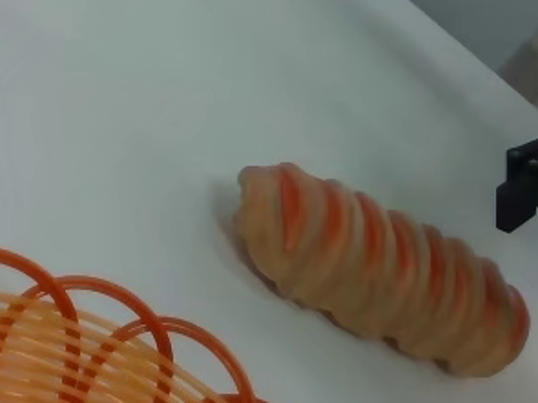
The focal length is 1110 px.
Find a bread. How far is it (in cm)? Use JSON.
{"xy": [383, 274], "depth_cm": 41.5}
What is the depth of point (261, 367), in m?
0.395
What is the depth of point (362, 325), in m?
0.431
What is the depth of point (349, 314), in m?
0.426
